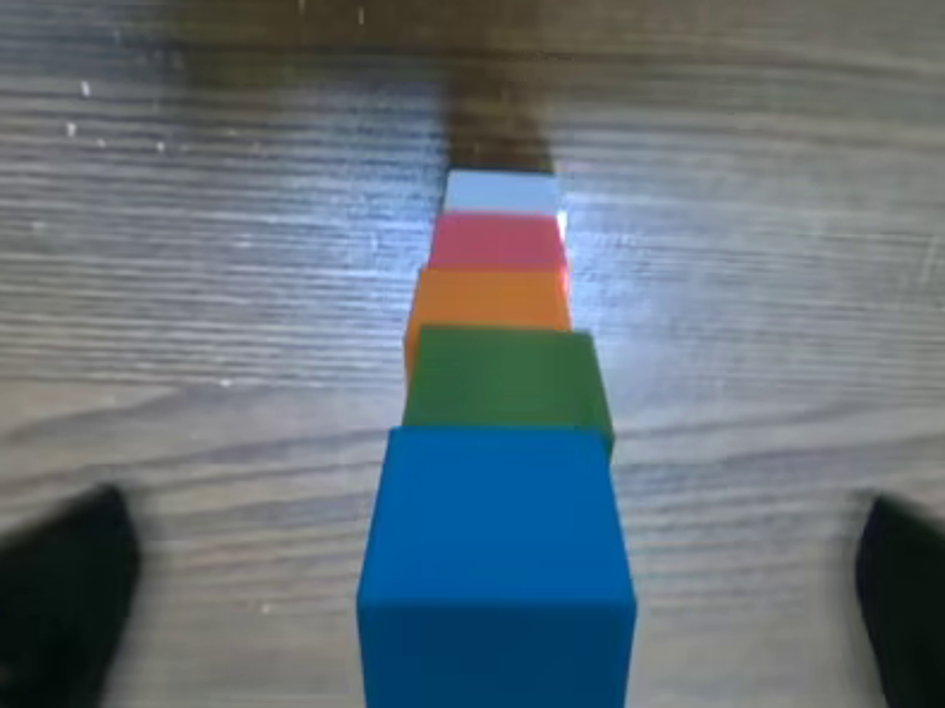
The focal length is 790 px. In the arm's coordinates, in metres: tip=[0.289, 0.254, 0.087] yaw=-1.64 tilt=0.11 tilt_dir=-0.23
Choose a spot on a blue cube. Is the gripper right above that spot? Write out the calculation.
Blue cube: at (537, 517)
Where the gripper would land: (496, 530)
Error right in the image ~ 0.004 m
Error up in the image ~ 0.011 m
Image right, in the arm's axes = (cos(yaw), sin(yaw)) = (cos(-1.64), sin(-1.64)) = (-0.069, -0.998)
Image up, in the arm's axes = (-sin(yaw), cos(yaw)) = (0.998, -0.069)
Move = error right * image right + error up * image up = 0.004 * (-0.069, -0.998) + 0.011 * (0.998, -0.069) = (0.011, -0.005) m
Goal = tip + move = (0.289, 0.254) + (0.011, -0.005) = (0.300, 0.249) m
Length of the move = sqrt(0.011**2 + (-0.005)**2) = 0.012 m
Lined up (within 0.02 m)? 0.012 < 0.02, so yes
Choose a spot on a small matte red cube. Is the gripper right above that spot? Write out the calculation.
Small matte red cube: at (484, 242)
Where the gripper would land: (496, 530)
Error right in the image ~ -0.002 m
Error up in the image ~ 0.018 m
Image right, in the arm's axes = (cos(yaw), sin(yaw)) = (cos(-1.64), sin(-1.64)) = (-0.069, -0.998)
Image up, in the arm's axes = (-sin(yaw), cos(yaw)) = (0.998, -0.069)
Move = error right * image right + error up * image up = -0.002 * (-0.069, -0.998) + 0.018 * (0.998, -0.069) = (0.018, 0.001) m
Goal = tip + move = (0.289, 0.254) + (0.018, 0.001) = (0.307, 0.255) m
Length of the move = sqrt(0.018**2 + 0.001**2) = 0.018 m
Lined up (within 0.02 m)? 0.018 < 0.02, so yes
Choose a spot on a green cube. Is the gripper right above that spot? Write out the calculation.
Green cube: at (494, 376)
Where the gripper would land: (496, 530)
Error right in the image ~ 0.000 m
Error up in the image ~ 0.015 m
Image right, in the arm's axes = (cos(yaw), sin(yaw)) = (cos(-1.64), sin(-1.64)) = (-0.069, -0.998)
Image up, in the arm's axes = (-sin(yaw), cos(yaw)) = (0.998, -0.069)
Move = error right * image right + error up * image up = 0.000 * (-0.069, -0.998) + 0.015 * (0.998, -0.069) = (0.015, -0.001) m
Goal = tip + move = (0.289, 0.254) + (0.015, -0.001) = (0.304, 0.253) m
Length of the move = sqrt(0.015**2 + (-0.001)**2) = 0.015 m
Lined up (within 0.02 m)? 0.015 < 0.02, so yes
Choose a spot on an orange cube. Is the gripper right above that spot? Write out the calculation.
Orange cube: at (479, 297)
Where the gripper would land: (496, 530)
Error right in the image ~ -0.003 m
Error up in the image ~ 0.017 m
Image right, in the arm's axes = (cos(yaw), sin(yaw)) = (cos(-1.64), sin(-1.64)) = (-0.069, -0.998)
Image up, in the arm's axes = (-sin(yaw), cos(yaw)) = (0.998, -0.069)
Move = error right * image right + error up * image up = -0.003 * (-0.069, -0.998) + 0.017 * (0.998, -0.069) = (0.017, 0.002) m
Goal = tip + move = (0.289, 0.254) + (0.017, 0.002) = (0.306, 0.256) m
Length of the move = sqrt(0.017**2 + 0.002**2) = 0.017 m
Lined up (within 0.02 m)? 0.017 < 0.02, so yes
